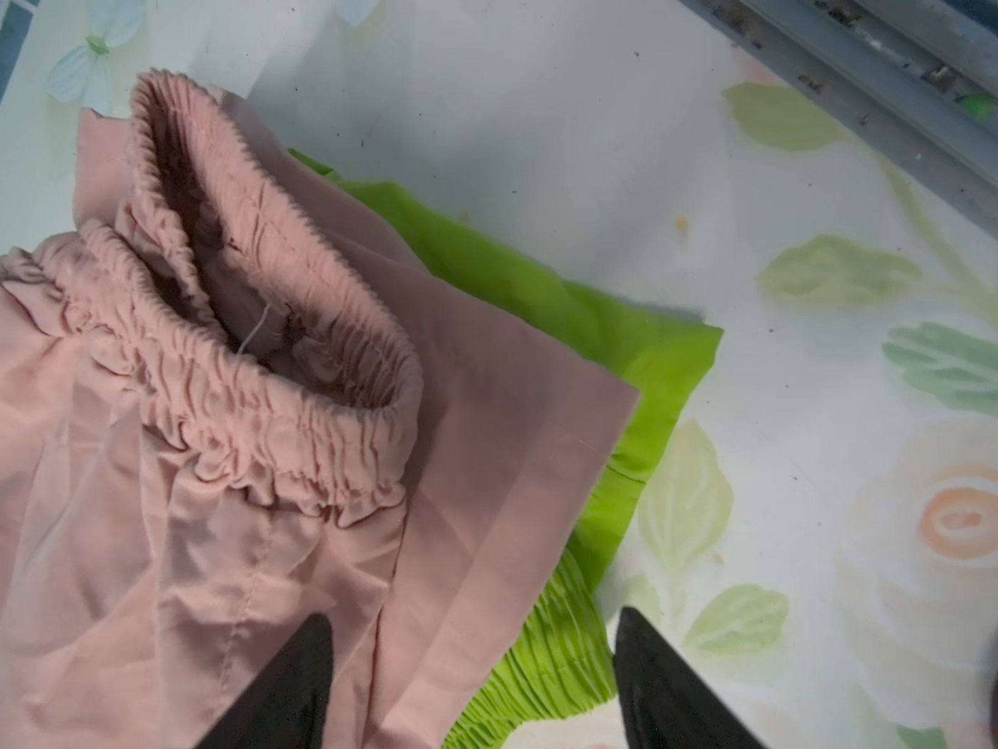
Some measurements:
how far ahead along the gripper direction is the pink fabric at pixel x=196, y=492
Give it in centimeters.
4
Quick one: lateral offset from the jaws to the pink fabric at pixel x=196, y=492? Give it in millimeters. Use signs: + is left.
+77
